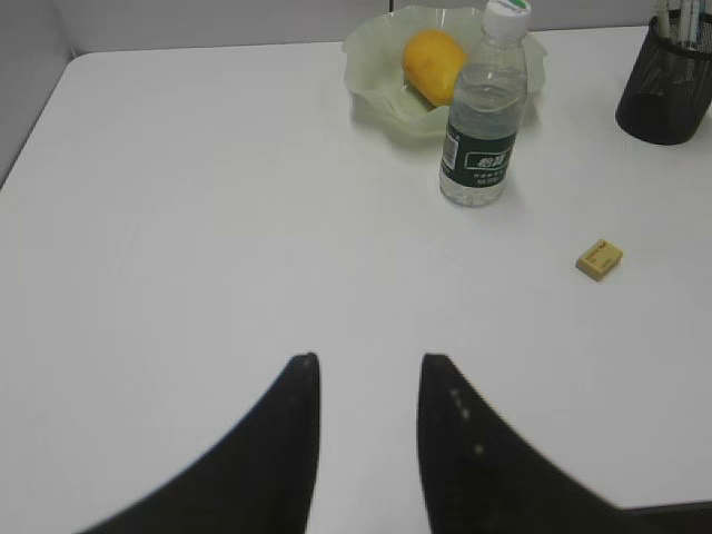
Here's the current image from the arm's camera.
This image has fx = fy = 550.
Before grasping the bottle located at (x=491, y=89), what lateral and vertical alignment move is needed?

9.7 cm to the right and 3.9 cm up, roughly.

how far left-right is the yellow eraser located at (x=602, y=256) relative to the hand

19.2 cm to the right, approximately.

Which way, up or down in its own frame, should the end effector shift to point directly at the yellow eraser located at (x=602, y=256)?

For pointing at the yellow eraser located at (x=602, y=256), the required vertical shift in the gripper frame is down.

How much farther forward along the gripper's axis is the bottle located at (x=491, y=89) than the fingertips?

33.0 cm.

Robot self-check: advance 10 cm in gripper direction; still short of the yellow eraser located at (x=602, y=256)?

yes

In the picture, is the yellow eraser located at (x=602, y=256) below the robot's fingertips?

No.

